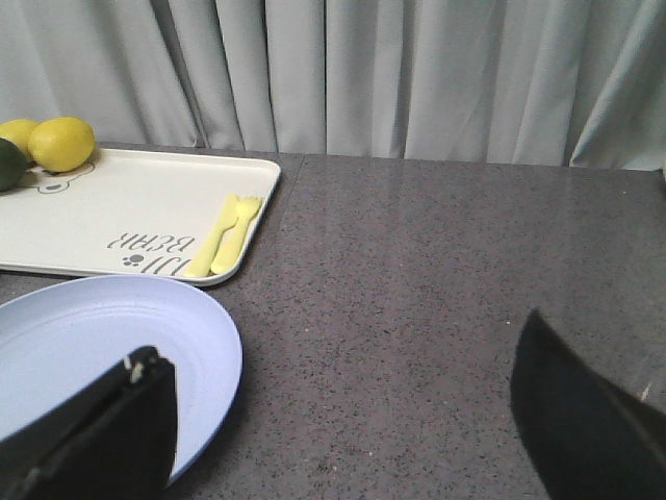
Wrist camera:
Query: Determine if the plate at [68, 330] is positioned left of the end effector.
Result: yes
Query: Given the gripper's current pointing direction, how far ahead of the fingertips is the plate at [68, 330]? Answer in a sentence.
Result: In the pointing direction, the distance still to close between the jaws and the plate at [68, 330] is 27.1 centimetres.
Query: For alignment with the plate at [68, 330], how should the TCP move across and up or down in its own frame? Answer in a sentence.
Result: In the tool frame, pointing the fingers straight at the plate at [68, 330] calls for a shift of 22.0 centimetres to the left and 14.9 centimetres down.
